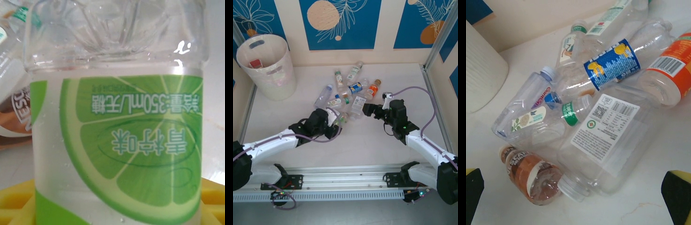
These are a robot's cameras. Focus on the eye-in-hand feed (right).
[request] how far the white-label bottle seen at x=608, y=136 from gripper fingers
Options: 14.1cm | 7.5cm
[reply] 14.1cm
